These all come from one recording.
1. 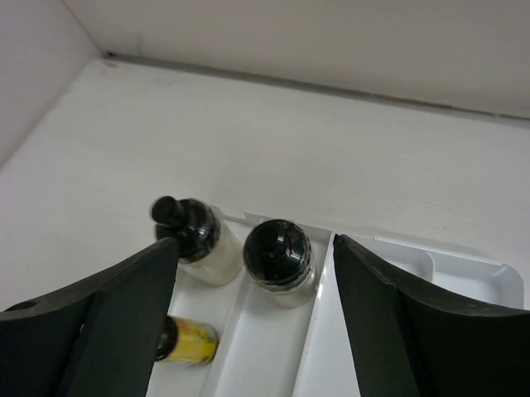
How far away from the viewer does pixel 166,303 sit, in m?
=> 0.131
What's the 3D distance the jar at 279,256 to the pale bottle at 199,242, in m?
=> 0.076
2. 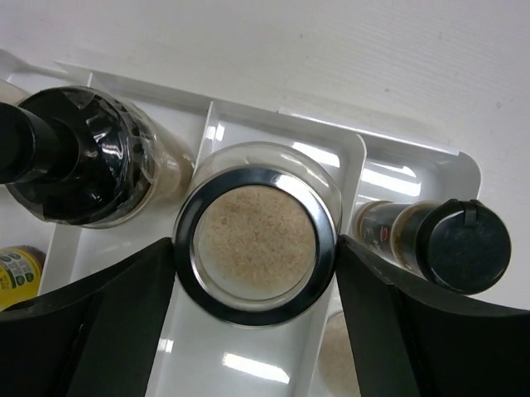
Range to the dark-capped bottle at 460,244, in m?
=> 0.135
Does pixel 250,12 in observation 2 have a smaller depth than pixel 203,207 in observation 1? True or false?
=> true
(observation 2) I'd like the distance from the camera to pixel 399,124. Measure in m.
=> 0.243
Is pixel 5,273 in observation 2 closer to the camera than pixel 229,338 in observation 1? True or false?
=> true
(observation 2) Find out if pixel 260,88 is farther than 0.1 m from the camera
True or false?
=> true
